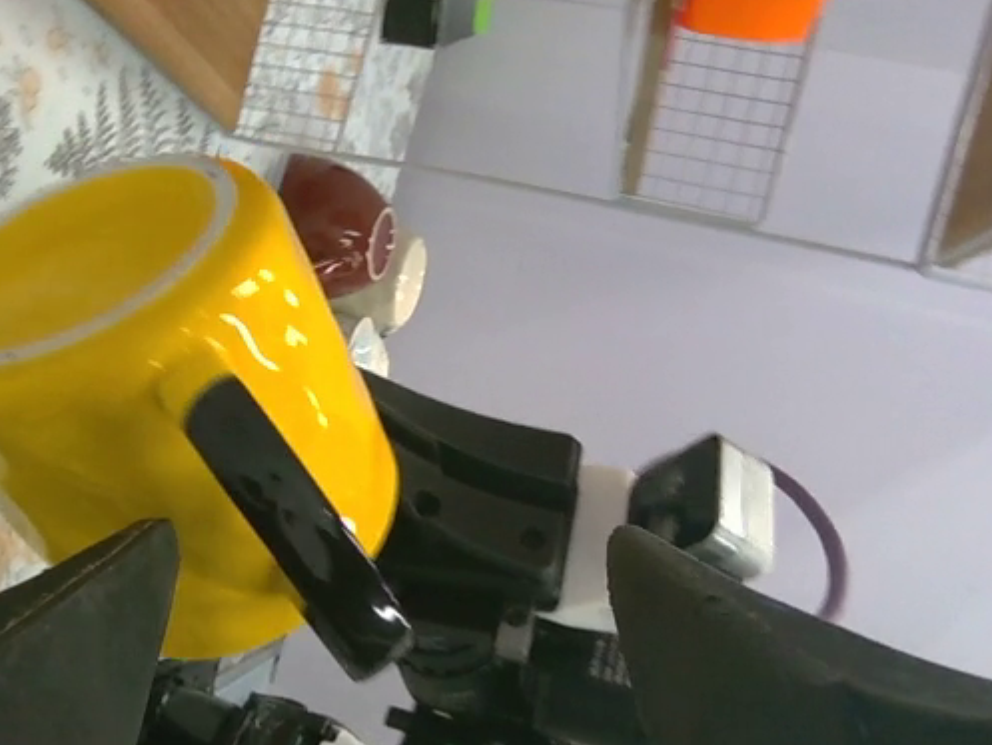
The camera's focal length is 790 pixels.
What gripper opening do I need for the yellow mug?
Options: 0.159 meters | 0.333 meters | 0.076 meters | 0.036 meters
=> 0.076 meters
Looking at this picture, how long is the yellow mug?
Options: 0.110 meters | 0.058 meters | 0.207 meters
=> 0.110 meters
